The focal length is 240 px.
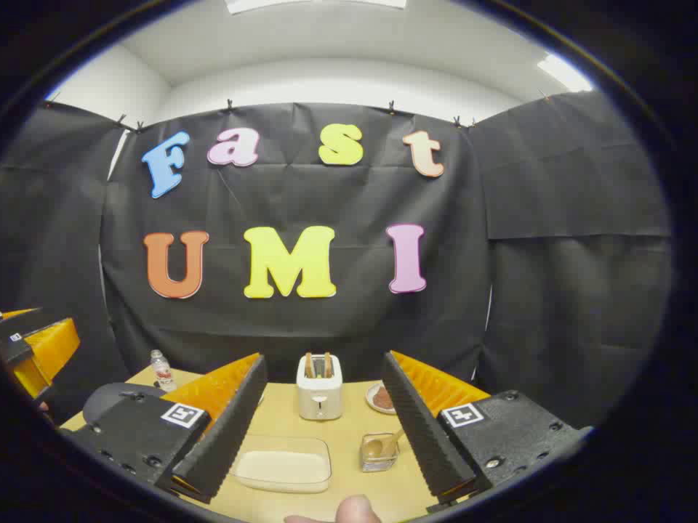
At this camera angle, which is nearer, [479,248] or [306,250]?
[306,250]

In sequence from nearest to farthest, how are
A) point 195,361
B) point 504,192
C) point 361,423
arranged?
1. point 361,423
2. point 195,361
3. point 504,192

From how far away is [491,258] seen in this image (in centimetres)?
103.6

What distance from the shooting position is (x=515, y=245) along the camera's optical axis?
87.9cm

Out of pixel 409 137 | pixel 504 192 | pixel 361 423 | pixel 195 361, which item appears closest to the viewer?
pixel 361 423

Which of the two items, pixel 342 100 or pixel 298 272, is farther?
pixel 342 100

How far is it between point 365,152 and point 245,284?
0.856 meters

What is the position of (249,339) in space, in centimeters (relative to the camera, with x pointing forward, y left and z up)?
(82.7, 39.2, -35.6)

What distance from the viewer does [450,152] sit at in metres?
1.088

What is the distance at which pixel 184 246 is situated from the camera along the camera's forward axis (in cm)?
79.1

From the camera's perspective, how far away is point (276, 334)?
85.3cm

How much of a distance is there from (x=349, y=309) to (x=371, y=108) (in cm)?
118.5

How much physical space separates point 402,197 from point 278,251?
0.607 metres

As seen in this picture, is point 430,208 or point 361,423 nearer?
point 361,423

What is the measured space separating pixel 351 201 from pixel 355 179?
12.1 centimetres

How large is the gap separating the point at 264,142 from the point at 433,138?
89.8 cm

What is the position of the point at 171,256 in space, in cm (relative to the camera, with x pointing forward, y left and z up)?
(76.8, 73.2, 3.0)

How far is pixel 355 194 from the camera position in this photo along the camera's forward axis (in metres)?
0.978

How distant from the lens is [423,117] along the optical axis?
1092 mm

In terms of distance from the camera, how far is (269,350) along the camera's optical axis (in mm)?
840

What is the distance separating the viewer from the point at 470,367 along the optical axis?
3.230 feet

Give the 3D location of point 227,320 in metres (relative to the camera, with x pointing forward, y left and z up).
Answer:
(0.815, 0.476, -0.269)

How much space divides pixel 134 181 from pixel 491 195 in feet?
5.808
